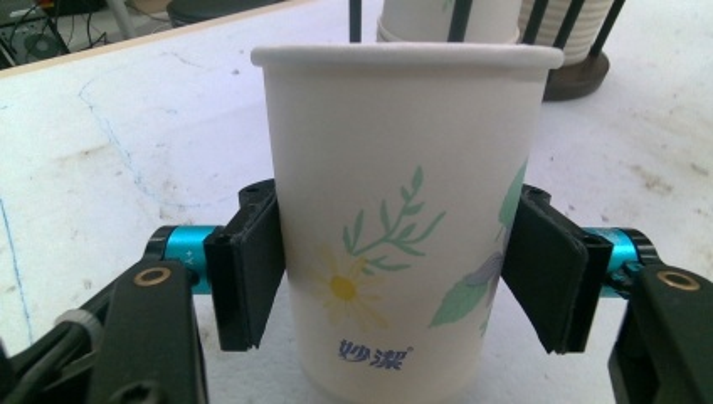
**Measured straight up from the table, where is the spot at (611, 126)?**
0.0 cm

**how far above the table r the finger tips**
3.4 cm

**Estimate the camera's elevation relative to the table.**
11.7 cm

